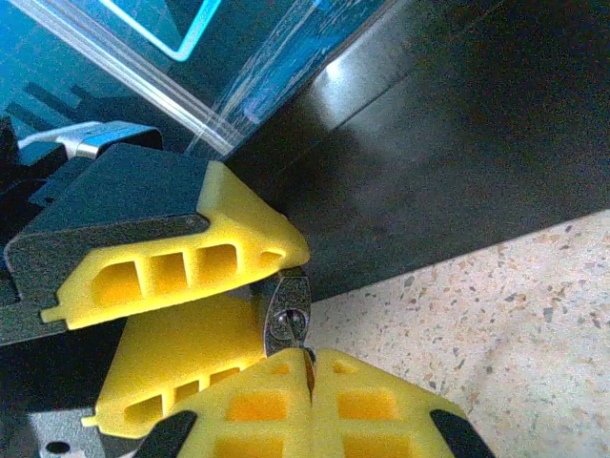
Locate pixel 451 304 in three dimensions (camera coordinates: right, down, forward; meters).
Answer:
(0.050, 0.025, 0.128)

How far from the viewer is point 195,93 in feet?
2.203

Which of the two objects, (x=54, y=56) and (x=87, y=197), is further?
(x=54, y=56)

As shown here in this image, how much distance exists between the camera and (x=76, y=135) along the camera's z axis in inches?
5.90

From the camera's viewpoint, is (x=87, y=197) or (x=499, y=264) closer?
(x=87, y=197)

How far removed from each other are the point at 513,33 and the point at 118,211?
8.9 centimetres

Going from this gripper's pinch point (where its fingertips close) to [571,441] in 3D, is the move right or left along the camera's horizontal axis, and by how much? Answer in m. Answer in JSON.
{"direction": "right", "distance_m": 0.059}

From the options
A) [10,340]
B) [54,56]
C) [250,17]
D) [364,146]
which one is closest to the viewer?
[10,340]

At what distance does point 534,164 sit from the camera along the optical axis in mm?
98

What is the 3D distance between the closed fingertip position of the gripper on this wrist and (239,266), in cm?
3.2

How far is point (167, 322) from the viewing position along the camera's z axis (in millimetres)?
121

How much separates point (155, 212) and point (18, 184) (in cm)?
4.7

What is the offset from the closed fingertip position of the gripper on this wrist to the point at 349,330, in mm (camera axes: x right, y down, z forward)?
(17, 8, 69)

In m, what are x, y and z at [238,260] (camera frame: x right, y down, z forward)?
(-0.017, 0.007, 0.094)

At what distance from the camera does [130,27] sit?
58.3 cm

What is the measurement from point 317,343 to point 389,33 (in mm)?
136

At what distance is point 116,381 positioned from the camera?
0.333 ft

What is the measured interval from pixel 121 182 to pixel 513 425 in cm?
11.6

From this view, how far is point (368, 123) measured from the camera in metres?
0.095

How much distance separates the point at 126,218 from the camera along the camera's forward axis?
0.253ft

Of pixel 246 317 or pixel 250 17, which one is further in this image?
pixel 250 17

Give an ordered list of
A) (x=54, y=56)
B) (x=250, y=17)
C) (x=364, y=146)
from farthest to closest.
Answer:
(x=54, y=56)
(x=250, y=17)
(x=364, y=146)

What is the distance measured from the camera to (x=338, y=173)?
0.368ft

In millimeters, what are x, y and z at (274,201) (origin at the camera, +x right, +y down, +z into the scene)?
(-11, -11, 128)

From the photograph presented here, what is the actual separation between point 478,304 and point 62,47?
0.732 meters

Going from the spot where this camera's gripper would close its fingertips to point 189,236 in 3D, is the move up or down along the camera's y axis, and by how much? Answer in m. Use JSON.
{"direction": "up", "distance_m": 0.034}

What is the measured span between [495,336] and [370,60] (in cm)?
8.5
